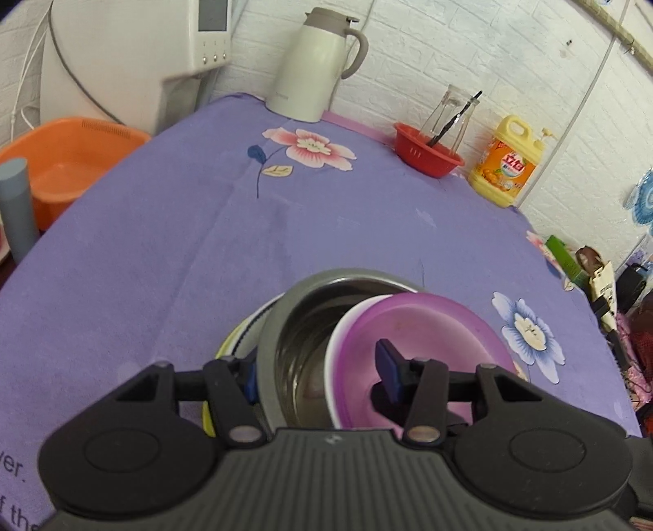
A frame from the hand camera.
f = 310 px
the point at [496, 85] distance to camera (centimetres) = 61
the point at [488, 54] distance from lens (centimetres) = 56
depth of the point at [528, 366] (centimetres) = 28
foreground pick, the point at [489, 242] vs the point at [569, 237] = point at [489, 242]
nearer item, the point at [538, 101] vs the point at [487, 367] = point at [487, 367]
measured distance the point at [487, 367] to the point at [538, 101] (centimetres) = 90
